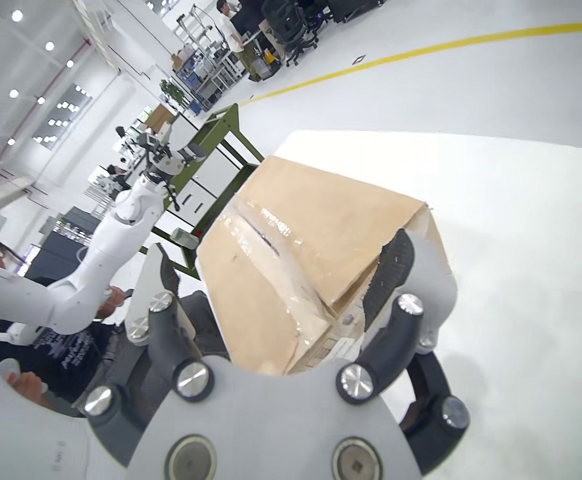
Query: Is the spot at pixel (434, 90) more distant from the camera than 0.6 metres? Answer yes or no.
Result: yes
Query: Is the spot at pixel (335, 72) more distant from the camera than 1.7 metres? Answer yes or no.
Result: yes
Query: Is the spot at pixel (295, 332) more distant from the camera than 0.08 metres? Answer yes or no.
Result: yes
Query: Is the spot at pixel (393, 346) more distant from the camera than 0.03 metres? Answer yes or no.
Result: yes
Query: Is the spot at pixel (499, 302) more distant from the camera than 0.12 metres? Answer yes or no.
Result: yes
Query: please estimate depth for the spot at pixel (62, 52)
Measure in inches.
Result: Estimated at 183.8 inches.
